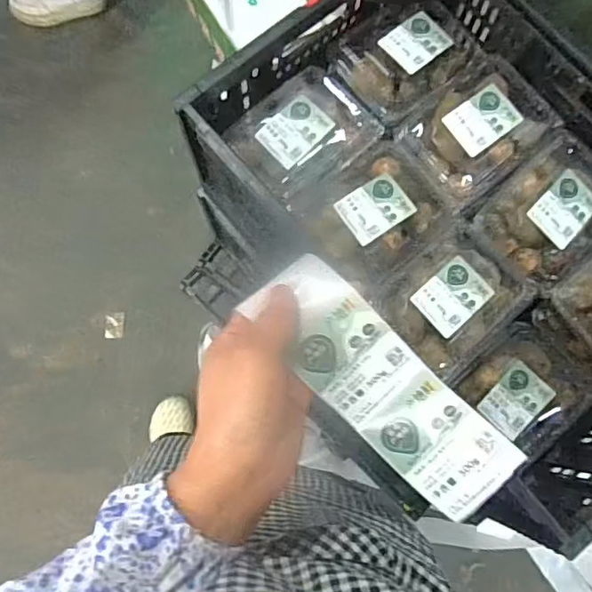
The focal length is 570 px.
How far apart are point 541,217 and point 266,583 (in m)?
0.547

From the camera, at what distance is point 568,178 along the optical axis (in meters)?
0.685

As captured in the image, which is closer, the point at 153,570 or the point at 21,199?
the point at 153,570

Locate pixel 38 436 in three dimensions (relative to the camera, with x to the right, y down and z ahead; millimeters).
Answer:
(-581, 318, 1290)

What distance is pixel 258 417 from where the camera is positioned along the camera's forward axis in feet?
0.980

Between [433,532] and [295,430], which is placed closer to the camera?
[295,430]

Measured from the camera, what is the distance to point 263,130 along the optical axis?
2.261ft

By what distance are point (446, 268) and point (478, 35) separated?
0.318 meters

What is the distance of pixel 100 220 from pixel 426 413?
4.139 ft

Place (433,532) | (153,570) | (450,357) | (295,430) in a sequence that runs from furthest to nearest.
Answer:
(433,532) → (450,357) → (295,430) → (153,570)

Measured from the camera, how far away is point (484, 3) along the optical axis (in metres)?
0.703

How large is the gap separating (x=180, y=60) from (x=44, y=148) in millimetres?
429

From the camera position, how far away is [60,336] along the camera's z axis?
4.363 feet

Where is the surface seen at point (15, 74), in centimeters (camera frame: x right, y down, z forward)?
(-75.2, -59.5, 153.1)

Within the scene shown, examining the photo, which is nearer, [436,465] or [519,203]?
[436,465]

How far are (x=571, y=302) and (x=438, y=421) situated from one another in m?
0.391

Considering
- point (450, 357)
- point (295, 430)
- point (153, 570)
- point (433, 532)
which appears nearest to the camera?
point (153, 570)

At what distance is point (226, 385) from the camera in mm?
305

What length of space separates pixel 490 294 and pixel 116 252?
1031mm

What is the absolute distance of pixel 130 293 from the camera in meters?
1.382

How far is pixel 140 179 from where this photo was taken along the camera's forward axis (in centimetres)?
144.0

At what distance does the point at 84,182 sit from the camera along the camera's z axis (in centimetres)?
147.7

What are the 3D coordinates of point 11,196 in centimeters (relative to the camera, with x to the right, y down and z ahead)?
(-74.5, -26.2, 149.4)
